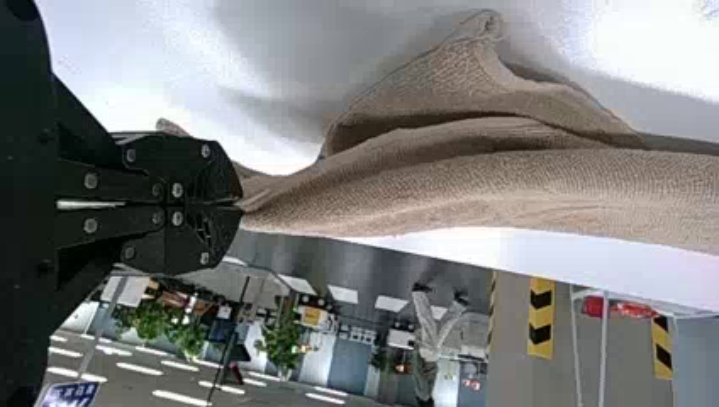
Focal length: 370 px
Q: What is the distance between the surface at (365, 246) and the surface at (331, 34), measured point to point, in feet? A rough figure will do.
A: 12
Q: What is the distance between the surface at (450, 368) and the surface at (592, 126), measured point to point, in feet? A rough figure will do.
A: 41
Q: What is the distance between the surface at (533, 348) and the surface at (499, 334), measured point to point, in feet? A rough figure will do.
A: 2
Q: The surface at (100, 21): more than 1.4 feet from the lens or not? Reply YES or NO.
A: NO
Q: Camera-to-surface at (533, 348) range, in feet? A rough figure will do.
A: 6
